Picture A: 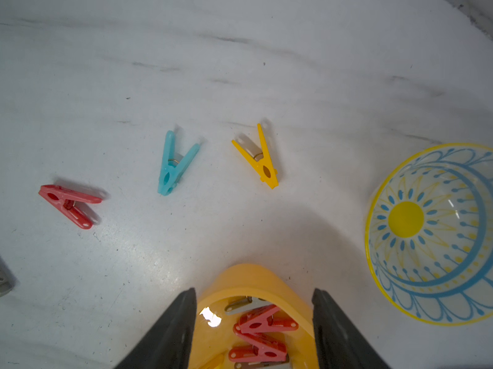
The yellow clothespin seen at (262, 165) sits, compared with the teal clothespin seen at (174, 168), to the right in the photo.
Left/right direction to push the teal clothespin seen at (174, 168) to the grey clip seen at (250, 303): right.
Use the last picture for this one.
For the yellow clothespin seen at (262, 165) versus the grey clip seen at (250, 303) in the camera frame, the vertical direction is up.
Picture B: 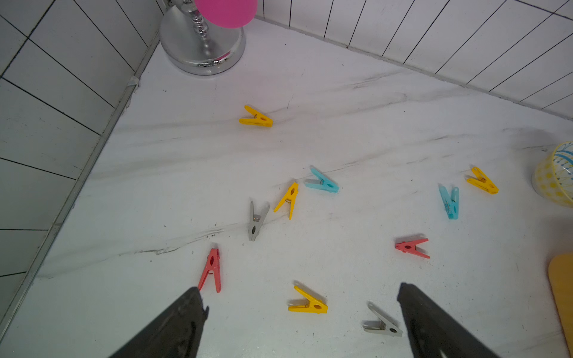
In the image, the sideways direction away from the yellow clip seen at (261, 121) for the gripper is right.
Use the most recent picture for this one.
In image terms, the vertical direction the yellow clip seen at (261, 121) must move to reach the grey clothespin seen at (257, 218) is down.
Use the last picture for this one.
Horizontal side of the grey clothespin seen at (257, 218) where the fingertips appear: right
